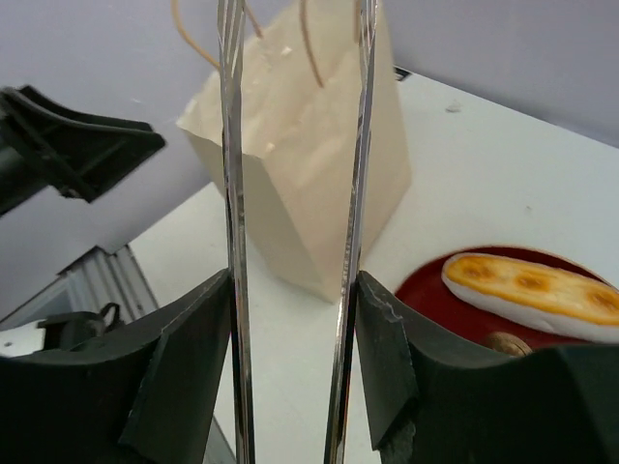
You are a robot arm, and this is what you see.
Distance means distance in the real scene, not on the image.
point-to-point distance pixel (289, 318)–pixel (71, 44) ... 537 millimeters
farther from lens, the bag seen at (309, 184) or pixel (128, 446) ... The bag seen at (309, 184)
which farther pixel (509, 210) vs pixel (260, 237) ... Pixel (509, 210)
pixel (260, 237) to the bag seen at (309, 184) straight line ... 126 millimeters
